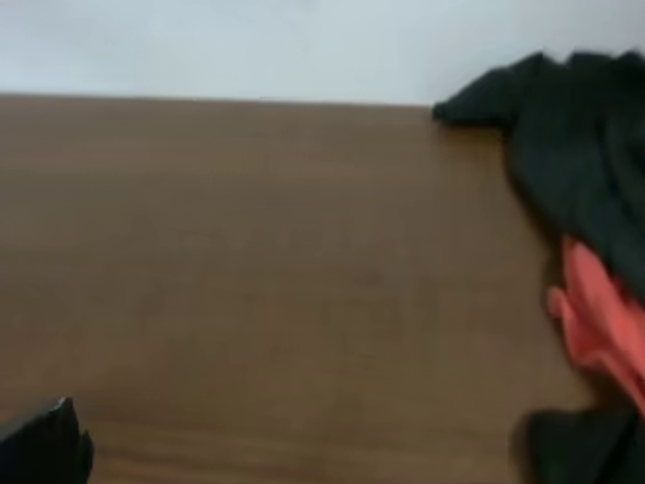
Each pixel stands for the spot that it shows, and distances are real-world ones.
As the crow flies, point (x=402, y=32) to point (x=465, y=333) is 33 cm.
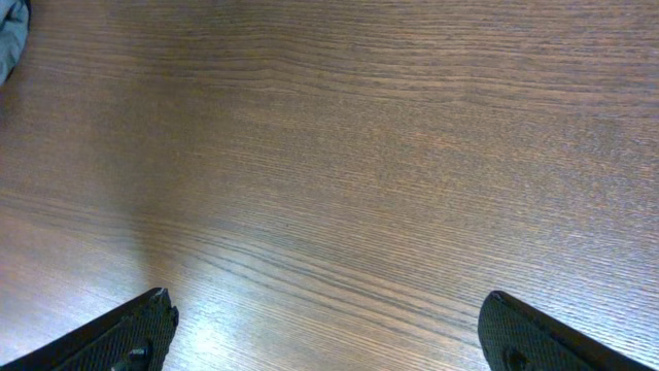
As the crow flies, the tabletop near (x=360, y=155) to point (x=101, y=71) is 29 cm.
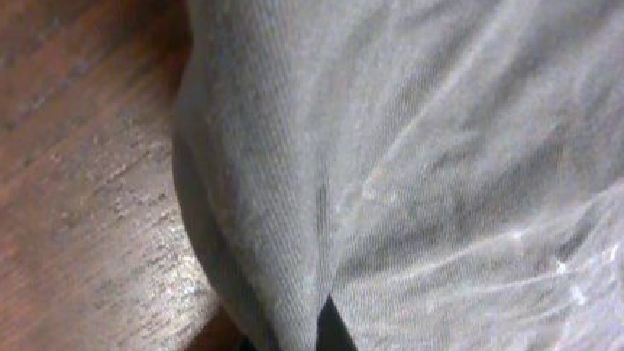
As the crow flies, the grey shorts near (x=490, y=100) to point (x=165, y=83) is 7 cm.
